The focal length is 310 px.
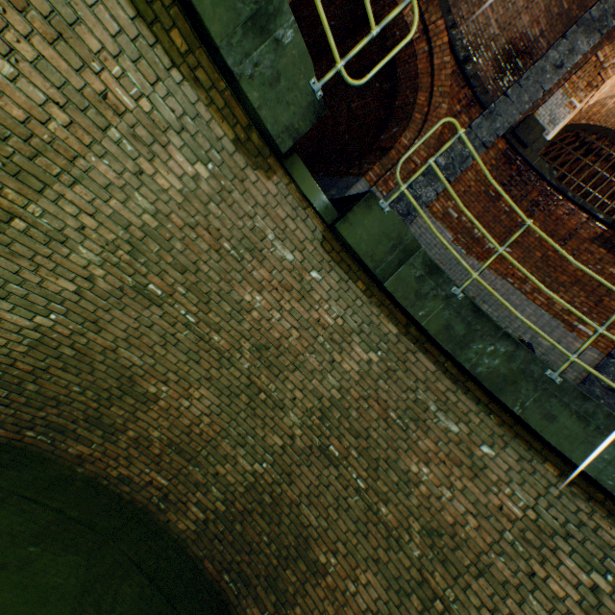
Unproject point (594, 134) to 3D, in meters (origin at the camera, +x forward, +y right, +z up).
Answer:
(10.28, 9.59, 5.80)

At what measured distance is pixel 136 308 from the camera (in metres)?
3.44

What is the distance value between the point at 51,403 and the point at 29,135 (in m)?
2.77

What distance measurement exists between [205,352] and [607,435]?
4.60 meters

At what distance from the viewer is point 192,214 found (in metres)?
3.27

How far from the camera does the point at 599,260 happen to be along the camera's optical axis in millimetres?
6887

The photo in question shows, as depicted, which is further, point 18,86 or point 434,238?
point 434,238

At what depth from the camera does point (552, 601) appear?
10.2 ft

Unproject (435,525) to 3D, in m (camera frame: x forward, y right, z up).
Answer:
(3.73, 1.56, -2.64)

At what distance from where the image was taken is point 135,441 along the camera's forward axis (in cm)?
398

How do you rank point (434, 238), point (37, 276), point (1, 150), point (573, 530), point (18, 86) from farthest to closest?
point (434, 238)
point (573, 530)
point (37, 276)
point (1, 150)
point (18, 86)

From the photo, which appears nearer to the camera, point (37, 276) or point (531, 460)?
point (37, 276)

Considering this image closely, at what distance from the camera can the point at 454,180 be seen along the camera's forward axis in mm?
7180

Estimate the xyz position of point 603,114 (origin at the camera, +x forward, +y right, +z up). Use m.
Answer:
(9.69, 9.34, 6.07)

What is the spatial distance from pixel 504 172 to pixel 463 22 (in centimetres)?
333

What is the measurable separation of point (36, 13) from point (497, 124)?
8.39m

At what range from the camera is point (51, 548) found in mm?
3971

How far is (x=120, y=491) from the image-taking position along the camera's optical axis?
406 centimetres

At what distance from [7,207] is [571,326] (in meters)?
9.21

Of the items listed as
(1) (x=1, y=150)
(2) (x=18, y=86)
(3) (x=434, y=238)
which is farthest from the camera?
(3) (x=434, y=238)

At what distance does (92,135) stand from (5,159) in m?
0.62

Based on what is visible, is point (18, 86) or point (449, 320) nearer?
point (18, 86)

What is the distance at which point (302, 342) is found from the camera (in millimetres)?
4164
